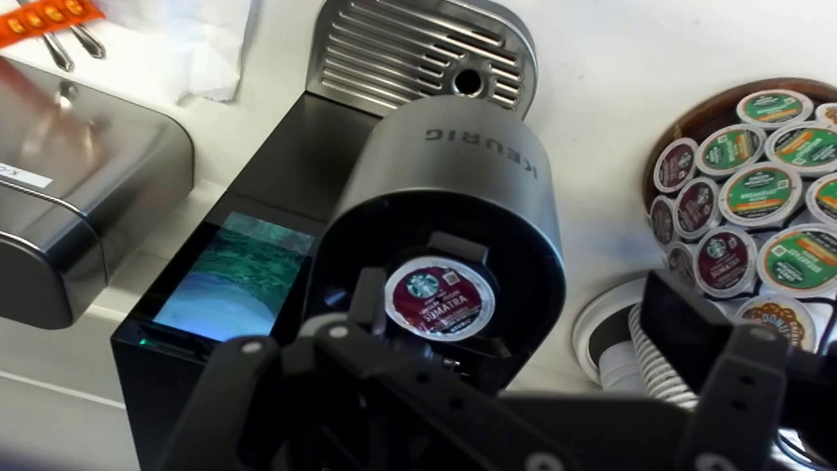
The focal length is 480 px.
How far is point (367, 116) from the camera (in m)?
0.450
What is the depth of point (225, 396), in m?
0.092
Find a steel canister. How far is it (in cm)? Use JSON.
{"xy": [112, 150], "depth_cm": 46.6}
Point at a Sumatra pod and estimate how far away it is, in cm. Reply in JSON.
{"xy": [440, 307], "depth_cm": 22.4}
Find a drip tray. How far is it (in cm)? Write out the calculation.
Position in the image: (386, 55)
Edge pixels: (310, 57), (535, 59)
Span in pixels = sqrt((535 - 310)^2 + (59 - 57)^2) = 225 px
Real span ≈ 19.5 cm
Depth = focal length * real span / span in pixels = 480 * 19.5 / 225 = 41.6 cm
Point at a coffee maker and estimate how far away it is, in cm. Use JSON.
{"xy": [451, 157], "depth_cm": 21.0}
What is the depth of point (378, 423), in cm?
9.6
